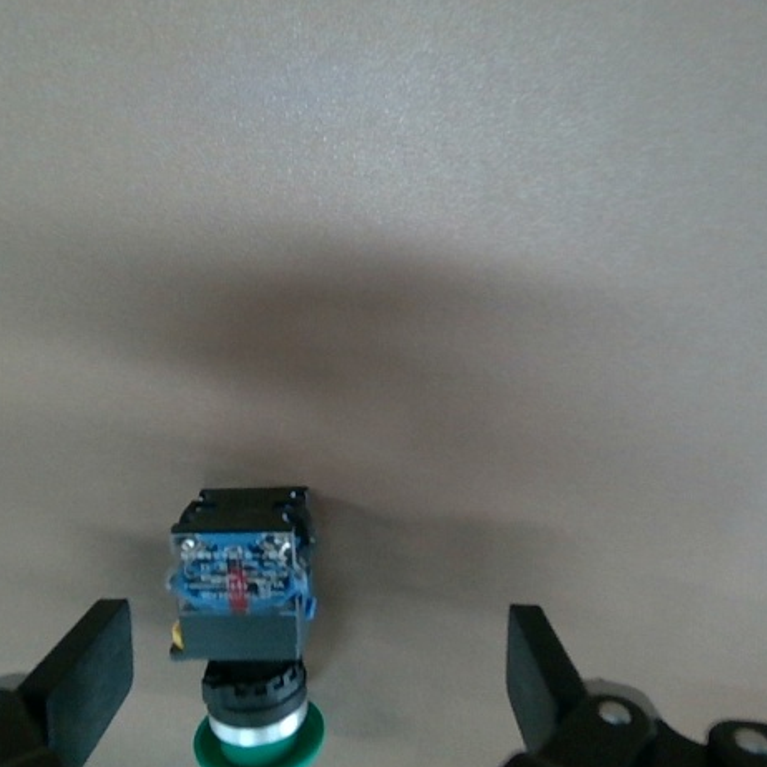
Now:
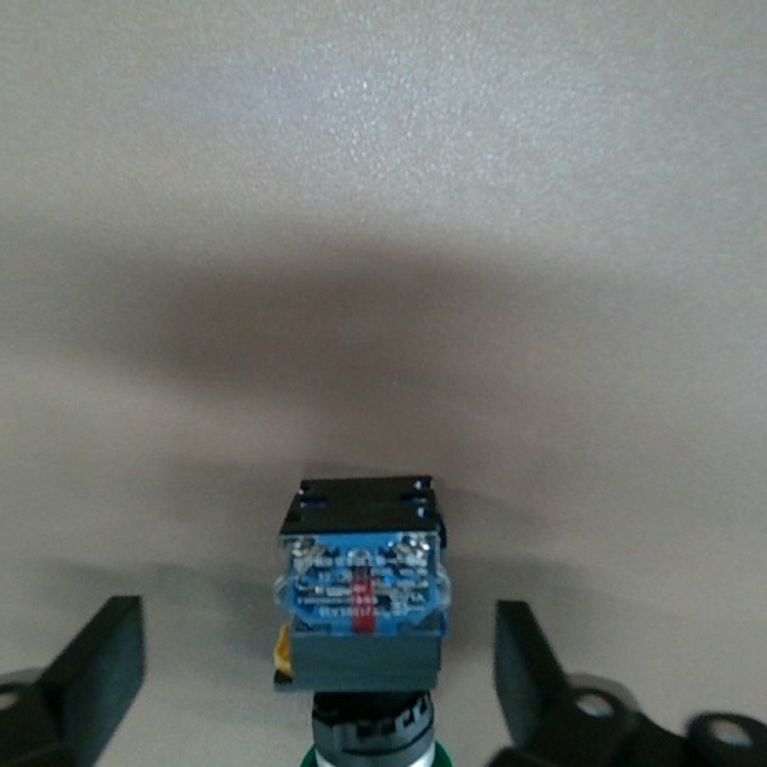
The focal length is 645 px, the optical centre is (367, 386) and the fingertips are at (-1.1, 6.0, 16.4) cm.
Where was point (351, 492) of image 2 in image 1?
[235, 499]
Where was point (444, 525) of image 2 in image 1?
[305, 526]
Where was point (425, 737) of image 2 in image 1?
[295, 698]
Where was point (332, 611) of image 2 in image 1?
[212, 595]
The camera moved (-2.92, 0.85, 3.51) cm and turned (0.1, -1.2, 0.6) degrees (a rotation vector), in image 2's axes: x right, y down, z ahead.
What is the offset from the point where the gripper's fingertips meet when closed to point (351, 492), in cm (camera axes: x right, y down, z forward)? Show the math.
Same point in image 1: (235, 499)
Lens distortion: small
With the camera's turn undone = (235, 499) rotated by (-0.1, 1.2, -0.6) degrees = (250, 501)
Disparity in x = 250 - 351 = -101 px
Pixels from centre = 250 - 367 = -117 px
Depth = (focal length · move right - pixels from centre · move ahead) / disparity = (645 · (-2.92) - (-117) · 3.51) / (-101) = (-1883.4 - (-410.67)) / (-101) = -1472.73 / (-101) = 14.6 cm
Right of the camera = (x - centre x) · depth / focal length = (351 - 367) · 14.6 / 645 = -0.4 cm
Down from the camera = (y - centre y) · depth / focal length = (492 - 386) · 14.6 / 645 = 2.4 cm
Offset = (right, down, depth) - fingertips = (-0.4, 2.4, 14.6) - (-1.1, 6.0, 16.4) = (0.7, -3.6, -1.8) cm
Between the fingers? no
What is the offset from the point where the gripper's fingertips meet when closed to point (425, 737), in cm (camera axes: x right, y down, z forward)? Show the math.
Same point in image 1: (295, 698)
Lens distortion: small
With the camera's turn undone = (295, 698) rotated by (-0.1, 1.2, -0.6) degrees = (312, 699)
Disparity in x = 312 - 425 = -113 px
Pixels from centre = 312 - 367 = -55 px
Depth = (focal length · move right - pixels from centre · move ahead) / disparity = (645 · (-2.92) - (-55) · 3.51) / (-113) = (-1883.4 - (-193.05)) / (-113) = -1690.35 / (-113) = 15.0 cm
Right of the camera = (x - centre x) · depth / focal length = (425 - 367) · 15.0 / 645 = 1.3 cm
Down from the camera = (y - centre y) · depth / focal length = (737 - 386) · 15.0 / 645 = 8.2 cm
Offset = (right, down, depth) - fingertips = (1.3, 8.2, 15.0) - (-1.1, 6.0, 16.4) = (2.4, 2.2, -1.4) cm
Between the fingers? no
